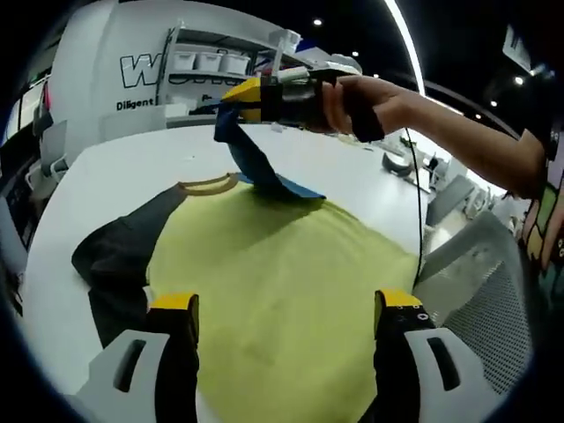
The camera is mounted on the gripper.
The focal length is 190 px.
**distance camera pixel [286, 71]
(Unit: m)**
about 0.161 m

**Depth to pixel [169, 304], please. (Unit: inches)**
about 3.1 in

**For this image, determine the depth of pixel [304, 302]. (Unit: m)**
about 0.183 m

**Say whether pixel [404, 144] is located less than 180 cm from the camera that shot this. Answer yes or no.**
no

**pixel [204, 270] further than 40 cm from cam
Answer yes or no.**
no

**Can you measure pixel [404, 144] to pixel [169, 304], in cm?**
about 423.7 cm

